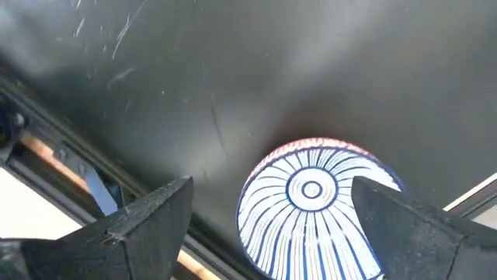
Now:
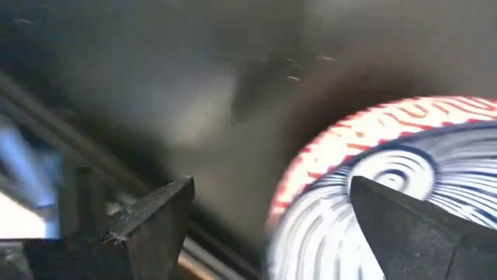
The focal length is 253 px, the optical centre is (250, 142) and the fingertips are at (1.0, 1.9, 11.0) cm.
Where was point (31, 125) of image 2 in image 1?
[103, 170]
